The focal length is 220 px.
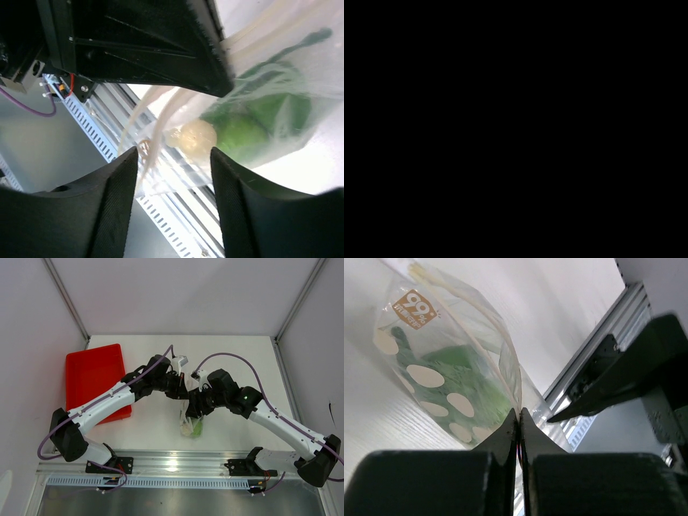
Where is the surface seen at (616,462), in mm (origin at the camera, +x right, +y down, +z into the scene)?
(15, 11, 33)

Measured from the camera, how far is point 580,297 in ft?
1.572

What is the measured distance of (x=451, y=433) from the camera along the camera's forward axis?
13.28 inches

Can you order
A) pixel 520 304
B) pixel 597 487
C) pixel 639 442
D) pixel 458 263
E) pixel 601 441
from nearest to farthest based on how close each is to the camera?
pixel 597 487, pixel 458 263, pixel 520 304, pixel 601 441, pixel 639 442

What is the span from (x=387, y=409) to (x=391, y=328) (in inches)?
4.12

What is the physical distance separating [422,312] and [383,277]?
0.193 ft

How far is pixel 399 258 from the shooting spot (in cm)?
28.8

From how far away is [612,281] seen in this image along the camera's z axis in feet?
1.771

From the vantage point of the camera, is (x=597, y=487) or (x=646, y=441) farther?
(x=646, y=441)

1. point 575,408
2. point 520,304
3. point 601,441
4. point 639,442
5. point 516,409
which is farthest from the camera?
point 639,442

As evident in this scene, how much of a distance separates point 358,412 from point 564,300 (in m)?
0.403

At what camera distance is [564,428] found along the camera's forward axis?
1.554 feet

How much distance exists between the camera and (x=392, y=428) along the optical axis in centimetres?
29.7

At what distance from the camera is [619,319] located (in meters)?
0.556

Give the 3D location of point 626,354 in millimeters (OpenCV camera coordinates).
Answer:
(67, -20, 134)

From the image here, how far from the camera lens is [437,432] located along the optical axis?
0.329 metres

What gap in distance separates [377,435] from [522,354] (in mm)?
254

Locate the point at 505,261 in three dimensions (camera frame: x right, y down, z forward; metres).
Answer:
(-0.016, -0.211, 0.373)

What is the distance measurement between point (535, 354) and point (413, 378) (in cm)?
21.5

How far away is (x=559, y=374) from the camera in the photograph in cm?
45.9

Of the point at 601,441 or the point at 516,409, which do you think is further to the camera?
the point at 601,441

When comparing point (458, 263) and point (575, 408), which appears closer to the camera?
point (575, 408)

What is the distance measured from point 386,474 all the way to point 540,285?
43.9cm
